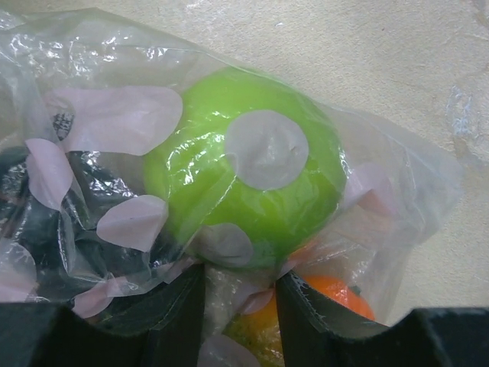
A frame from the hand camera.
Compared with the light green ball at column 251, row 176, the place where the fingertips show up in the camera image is lower.
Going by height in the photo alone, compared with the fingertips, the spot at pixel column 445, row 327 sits lower.
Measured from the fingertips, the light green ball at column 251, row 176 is 5.7 centimetres away.
